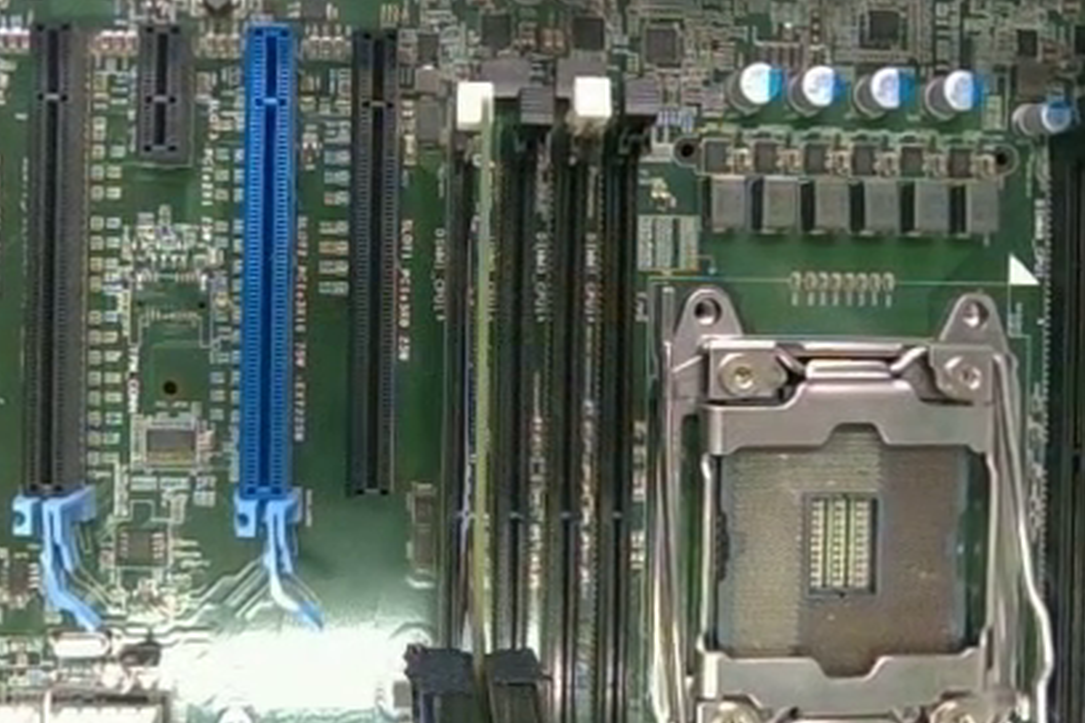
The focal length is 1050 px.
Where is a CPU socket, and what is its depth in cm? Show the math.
Pixel: (846, 607)
Endpoints: (652, 535), (1030, 543)
Span in pixels = √((1030 − 652)² + (543 − 535)²) = 378 px
Actual span ≈ 7.8 cm
Depth = focal length × actual span / span in pixels = 1050 × 7.8 / 378 = 21.7 cm
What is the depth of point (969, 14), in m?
0.216
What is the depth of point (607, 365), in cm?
21.0
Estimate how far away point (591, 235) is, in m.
0.210
